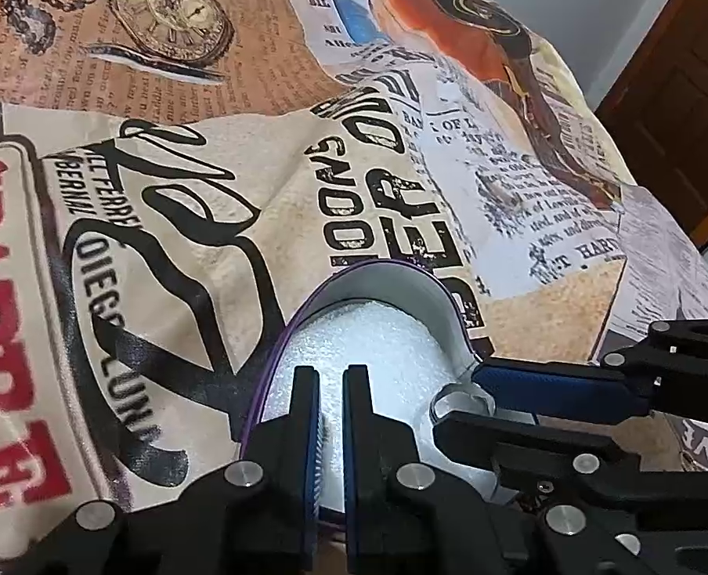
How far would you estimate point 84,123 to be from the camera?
28.0 cm

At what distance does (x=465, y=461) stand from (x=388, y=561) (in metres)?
0.07

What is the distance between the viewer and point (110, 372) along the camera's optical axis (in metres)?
0.14

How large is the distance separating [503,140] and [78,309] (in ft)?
0.95

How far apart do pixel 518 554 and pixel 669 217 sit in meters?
0.43

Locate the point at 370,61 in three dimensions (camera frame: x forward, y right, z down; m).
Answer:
(0.418, 0.016, -0.212)

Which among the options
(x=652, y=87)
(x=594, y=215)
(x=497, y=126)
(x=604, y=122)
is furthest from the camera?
(x=604, y=122)

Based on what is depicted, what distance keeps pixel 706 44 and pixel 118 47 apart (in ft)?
6.89

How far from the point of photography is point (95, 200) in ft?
0.60

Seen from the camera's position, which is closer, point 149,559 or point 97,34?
point 149,559

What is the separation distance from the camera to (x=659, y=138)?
167.6 centimetres

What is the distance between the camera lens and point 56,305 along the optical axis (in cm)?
14.4

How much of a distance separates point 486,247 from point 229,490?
0.666 ft

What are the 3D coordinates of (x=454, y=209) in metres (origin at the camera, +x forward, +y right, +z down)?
(0.256, 0.055, -0.042)

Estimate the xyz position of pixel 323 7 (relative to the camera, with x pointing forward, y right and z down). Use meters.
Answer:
(0.517, -0.036, -0.342)

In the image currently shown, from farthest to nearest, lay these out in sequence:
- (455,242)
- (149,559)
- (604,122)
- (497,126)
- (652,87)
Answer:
(604,122)
(652,87)
(497,126)
(455,242)
(149,559)

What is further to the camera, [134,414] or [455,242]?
[455,242]

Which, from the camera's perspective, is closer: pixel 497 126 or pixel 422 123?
pixel 422 123

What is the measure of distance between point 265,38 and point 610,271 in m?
0.38

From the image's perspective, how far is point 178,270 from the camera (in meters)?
0.17

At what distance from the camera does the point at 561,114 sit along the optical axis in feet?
1.75

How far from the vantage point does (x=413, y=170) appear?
0.27 m

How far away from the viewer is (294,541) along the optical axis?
6.8cm
